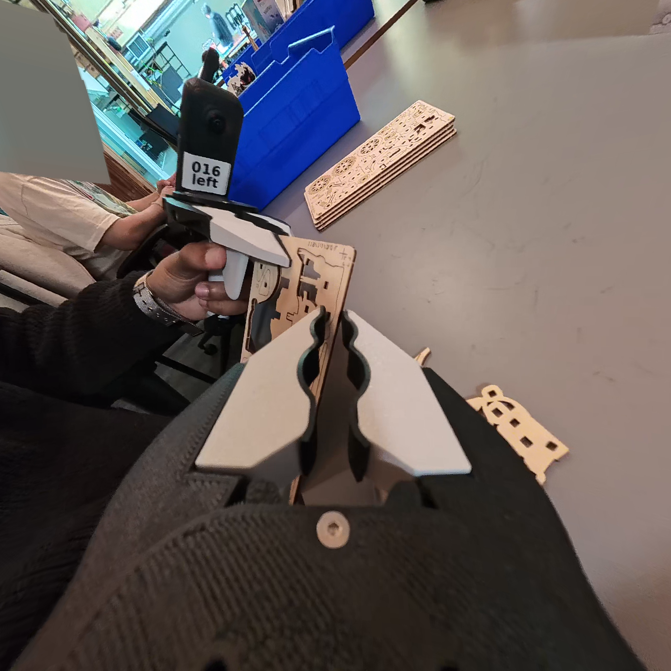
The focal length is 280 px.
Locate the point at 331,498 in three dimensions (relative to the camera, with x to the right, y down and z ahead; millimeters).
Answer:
(-2, 94, 161)

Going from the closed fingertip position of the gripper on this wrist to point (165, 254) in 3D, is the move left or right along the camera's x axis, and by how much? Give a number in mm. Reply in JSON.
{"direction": "left", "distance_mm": 571}

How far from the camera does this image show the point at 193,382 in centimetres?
160.5

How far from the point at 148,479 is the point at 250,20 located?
1.319 meters

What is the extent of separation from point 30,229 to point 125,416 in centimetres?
103.4

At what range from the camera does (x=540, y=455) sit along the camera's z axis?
12.0 centimetres

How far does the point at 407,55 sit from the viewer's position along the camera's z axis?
459 millimetres

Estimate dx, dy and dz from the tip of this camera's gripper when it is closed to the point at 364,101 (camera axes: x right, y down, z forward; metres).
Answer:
(0.046, -0.362, 0.300)

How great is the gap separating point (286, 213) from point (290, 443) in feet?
1.257

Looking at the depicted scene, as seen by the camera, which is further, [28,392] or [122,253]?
[122,253]

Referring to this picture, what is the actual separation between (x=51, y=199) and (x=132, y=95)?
487.0 cm

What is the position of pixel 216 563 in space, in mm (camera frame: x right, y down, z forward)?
(-19, 37, 46)

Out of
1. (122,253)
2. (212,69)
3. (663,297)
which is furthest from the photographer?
(122,253)

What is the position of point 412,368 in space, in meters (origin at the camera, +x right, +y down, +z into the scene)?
(0.026, 0.011, 0.093)

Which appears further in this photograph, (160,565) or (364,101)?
(364,101)

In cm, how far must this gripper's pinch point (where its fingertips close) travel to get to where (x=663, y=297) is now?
15.1

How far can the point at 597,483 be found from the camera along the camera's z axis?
0.110m

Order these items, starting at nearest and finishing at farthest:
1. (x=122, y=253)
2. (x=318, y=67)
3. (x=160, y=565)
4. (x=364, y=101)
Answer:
(x=160, y=565), (x=318, y=67), (x=364, y=101), (x=122, y=253)

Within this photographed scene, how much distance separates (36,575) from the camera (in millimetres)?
159

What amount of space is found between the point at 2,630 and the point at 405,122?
486 mm

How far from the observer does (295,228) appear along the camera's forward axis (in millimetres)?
357

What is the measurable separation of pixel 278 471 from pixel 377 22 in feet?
3.193

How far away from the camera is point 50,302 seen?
79.9 centimetres

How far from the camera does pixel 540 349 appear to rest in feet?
0.471

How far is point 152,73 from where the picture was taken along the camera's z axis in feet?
14.163

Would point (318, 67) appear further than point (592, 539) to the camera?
Yes

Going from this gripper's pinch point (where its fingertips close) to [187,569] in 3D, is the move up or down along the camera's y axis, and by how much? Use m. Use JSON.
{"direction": "down", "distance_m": 0.052}
